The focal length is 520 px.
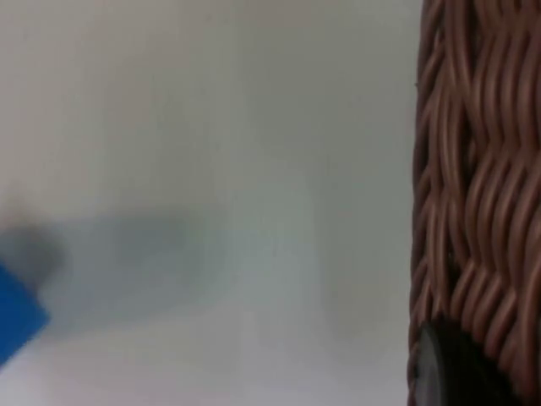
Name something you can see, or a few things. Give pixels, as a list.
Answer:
- wicker wall [478, 187]

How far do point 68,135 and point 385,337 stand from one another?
182mm

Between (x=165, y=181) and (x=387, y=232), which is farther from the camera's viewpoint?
(x=387, y=232)

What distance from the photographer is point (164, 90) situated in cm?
19.6

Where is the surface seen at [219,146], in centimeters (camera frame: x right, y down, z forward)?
(-2.2, -2.7, 21.1)

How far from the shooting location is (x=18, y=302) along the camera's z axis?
0.15 meters

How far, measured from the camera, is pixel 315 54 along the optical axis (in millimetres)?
231

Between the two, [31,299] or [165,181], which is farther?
[165,181]

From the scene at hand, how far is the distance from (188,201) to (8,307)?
0.250 ft

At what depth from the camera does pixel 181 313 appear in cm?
20.9

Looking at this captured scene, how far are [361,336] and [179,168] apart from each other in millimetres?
128

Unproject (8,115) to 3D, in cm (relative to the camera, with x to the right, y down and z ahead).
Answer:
(-8.6, -3.1, 17.0)

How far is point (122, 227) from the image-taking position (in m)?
0.19

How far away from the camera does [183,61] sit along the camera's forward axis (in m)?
0.20

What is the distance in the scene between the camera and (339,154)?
0.24 metres

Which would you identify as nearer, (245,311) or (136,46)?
(136,46)

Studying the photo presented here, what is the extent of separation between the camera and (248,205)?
0.22m

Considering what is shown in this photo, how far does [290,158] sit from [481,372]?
0.15 metres
